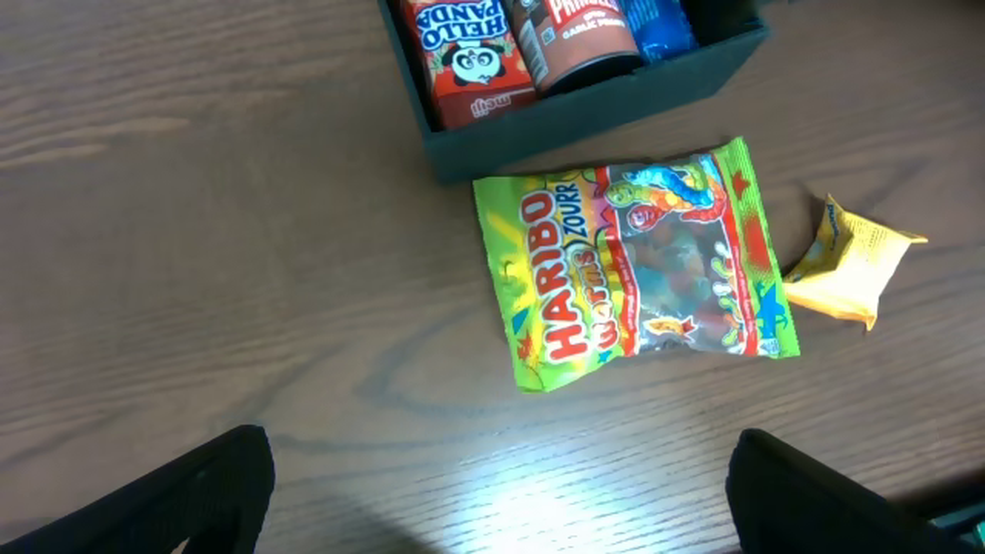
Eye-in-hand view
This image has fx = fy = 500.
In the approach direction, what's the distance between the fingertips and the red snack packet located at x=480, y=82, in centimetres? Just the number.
24.6
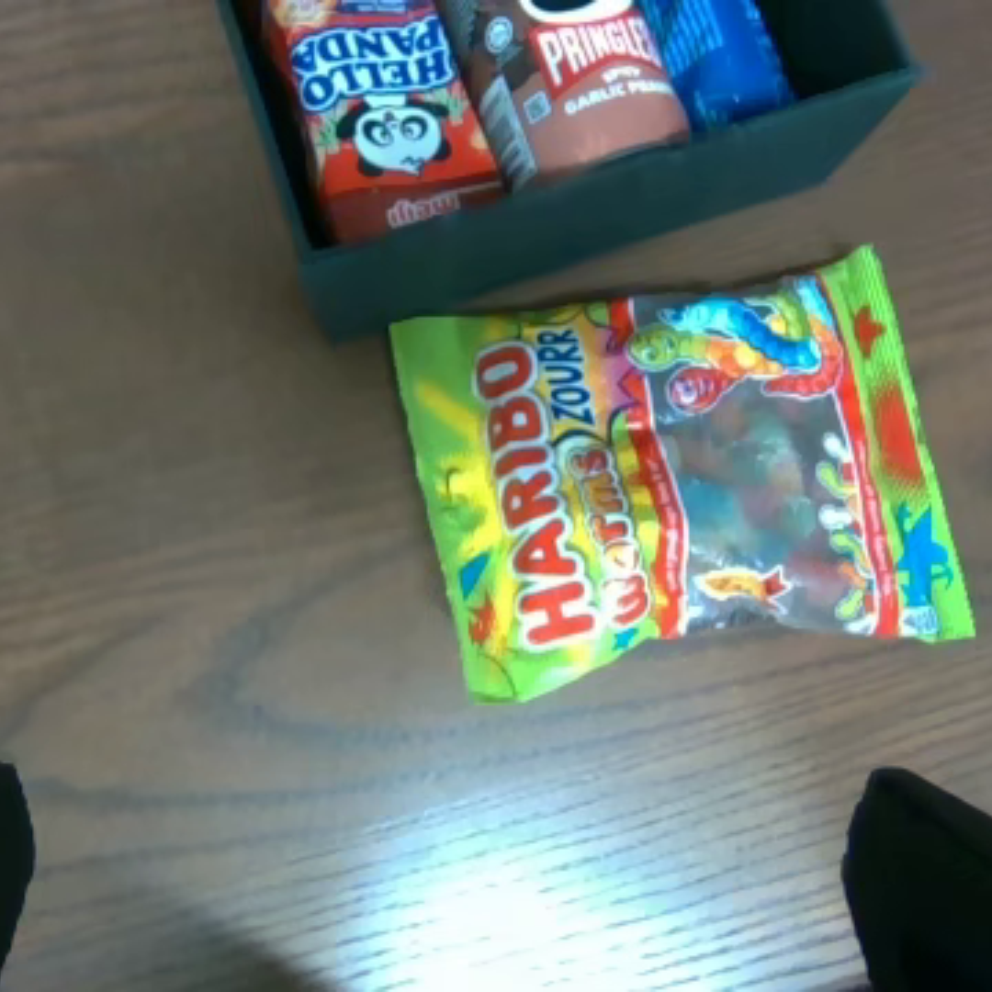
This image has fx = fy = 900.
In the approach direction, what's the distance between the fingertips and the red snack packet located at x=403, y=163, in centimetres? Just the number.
24.5
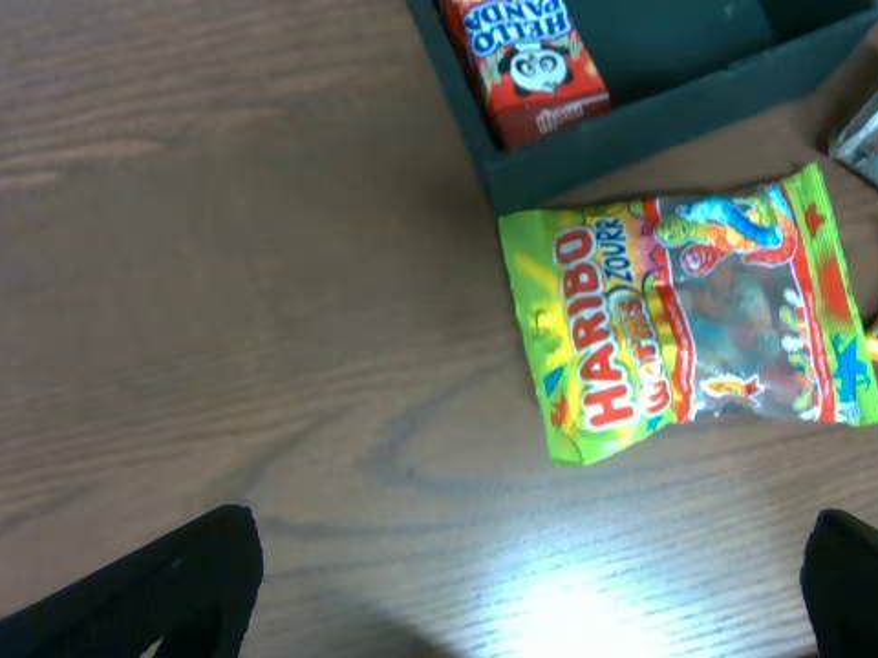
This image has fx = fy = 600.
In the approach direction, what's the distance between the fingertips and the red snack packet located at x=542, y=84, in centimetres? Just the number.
24.5
